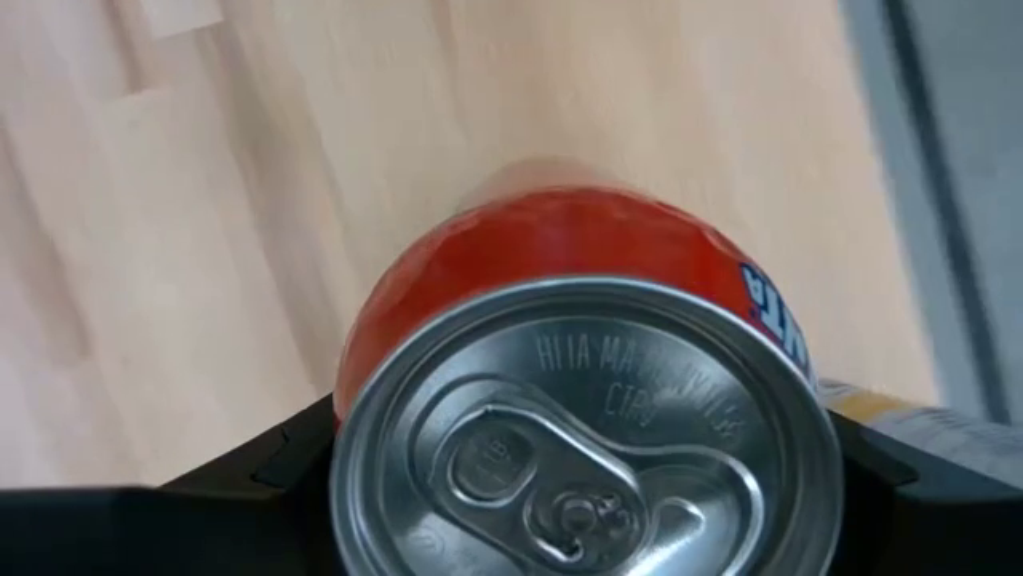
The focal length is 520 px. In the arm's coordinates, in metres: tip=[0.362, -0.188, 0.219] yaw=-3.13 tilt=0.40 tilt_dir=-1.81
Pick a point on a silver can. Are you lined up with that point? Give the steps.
Silver can: pixel (587, 434)
Where the gripper would land: (556, 379)
Error right in the picture ≈ -0.004 m
Error up in the picture ≈ -0.001 m
Picture right, in the arm's axes = (cos(yaw), sin(yaw)) = (cos(-3.13), sin(-3.13)) = (-1.000, -0.012)
Picture up, in the arm's axes = (-sin(yaw), cos(yaw)) = (0.012, -1.000)
Move = error right × picture right + error up × picture up = -0.004 × (-1.000, -0.012) + (-0.001) × (0.012, -1.000) = (0.004, 0.001) m
Goal = tip + move = (0.362, -0.188) + (0.004, 0.001) = (0.366, -0.187) m
Length of the move = √(0.004² + 0.001²) = 0.004 m
Lined up (within 0.02 m)? 0.004 < 0.02, so yes
